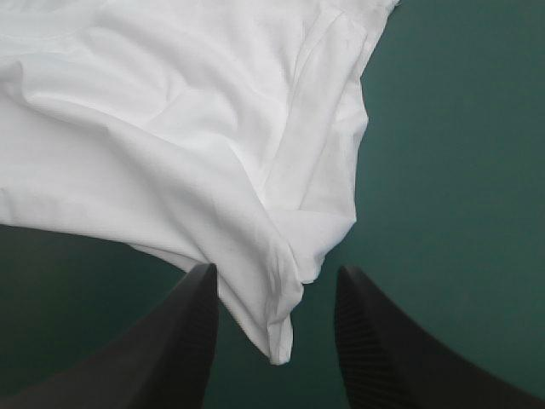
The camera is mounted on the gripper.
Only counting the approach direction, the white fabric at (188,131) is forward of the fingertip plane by twenty-two centimetres.
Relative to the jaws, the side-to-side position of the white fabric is seven centimetres to the left.
